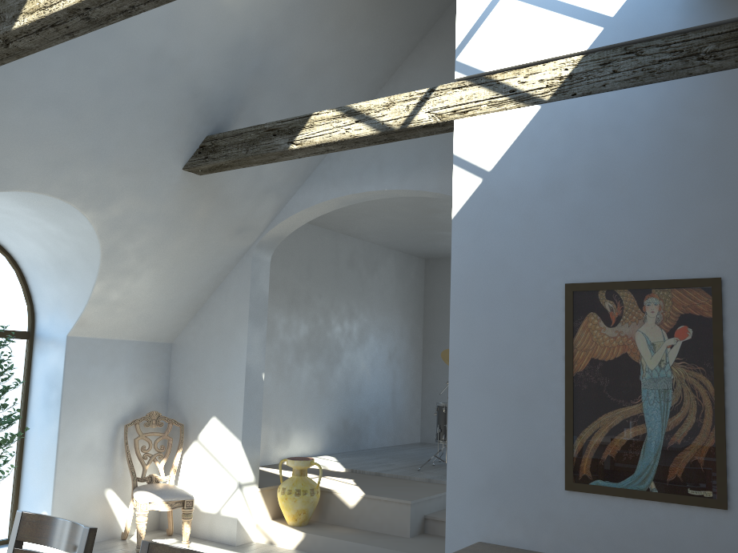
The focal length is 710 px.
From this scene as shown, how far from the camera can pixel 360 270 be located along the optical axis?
32.9 feet

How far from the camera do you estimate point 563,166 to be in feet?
12.4

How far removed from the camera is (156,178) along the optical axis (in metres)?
5.43

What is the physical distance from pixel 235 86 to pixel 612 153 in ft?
9.25

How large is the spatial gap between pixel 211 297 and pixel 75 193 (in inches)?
81.4

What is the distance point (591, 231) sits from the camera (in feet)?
12.0

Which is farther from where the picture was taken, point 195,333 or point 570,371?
point 195,333

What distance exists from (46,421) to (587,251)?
487 centimetres

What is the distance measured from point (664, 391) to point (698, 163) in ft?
3.64

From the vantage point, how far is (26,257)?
6.21 metres

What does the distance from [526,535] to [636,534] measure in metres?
0.55

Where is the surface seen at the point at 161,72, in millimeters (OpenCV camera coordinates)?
(-1391, -1366, 4769)

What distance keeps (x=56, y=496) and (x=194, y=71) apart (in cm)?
376

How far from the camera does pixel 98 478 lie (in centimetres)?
637

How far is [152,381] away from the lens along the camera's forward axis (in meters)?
6.92

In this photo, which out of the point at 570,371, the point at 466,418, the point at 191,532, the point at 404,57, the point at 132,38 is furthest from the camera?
the point at 191,532

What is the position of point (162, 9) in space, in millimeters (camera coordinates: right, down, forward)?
(-1284, -1665, 4441)

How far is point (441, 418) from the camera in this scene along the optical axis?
852cm

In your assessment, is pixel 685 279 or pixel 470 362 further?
pixel 470 362

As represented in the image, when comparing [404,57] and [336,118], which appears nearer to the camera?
[336,118]

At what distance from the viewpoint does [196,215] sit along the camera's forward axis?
19.6ft

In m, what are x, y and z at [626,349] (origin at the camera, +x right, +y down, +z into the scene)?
(1.27, 0.36, 3.49)

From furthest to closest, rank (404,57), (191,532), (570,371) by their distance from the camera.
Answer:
1. (191,532)
2. (404,57)
3. (570,371)
